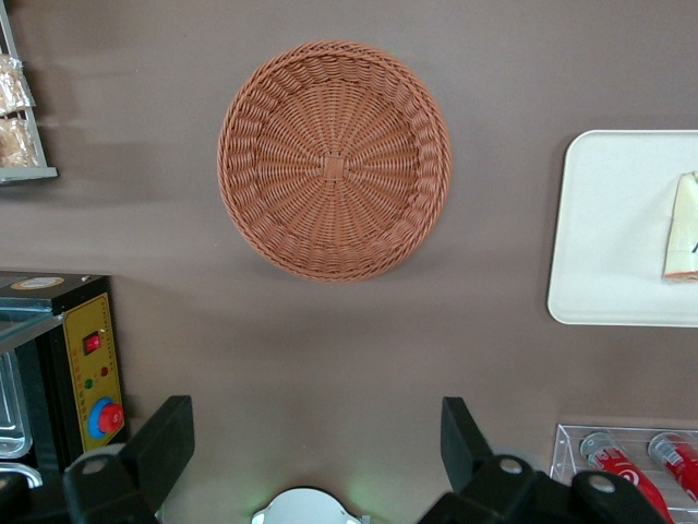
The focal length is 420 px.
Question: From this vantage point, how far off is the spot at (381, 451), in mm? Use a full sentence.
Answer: From the lens, the spot at (381, 451) is about 682 millimeters away.

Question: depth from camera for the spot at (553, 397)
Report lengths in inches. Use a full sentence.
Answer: Looking through the camera, the spot at (553, 397) is about 25 inches away.

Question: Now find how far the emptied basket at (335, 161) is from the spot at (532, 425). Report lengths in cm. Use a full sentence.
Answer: In the real scene, the spot at (532, 425) and the emptied basket at (335, 161) are separated by 50 centimeters, point to point.

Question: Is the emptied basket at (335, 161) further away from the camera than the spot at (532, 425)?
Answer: no

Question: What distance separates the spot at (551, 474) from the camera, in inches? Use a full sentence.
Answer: The camera sees the spot at (551, 474) at a depth of 26 inches.

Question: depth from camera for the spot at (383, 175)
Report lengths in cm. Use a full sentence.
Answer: From where the picture was taken, the spot at (383, 175) is about 57 centimeters away.

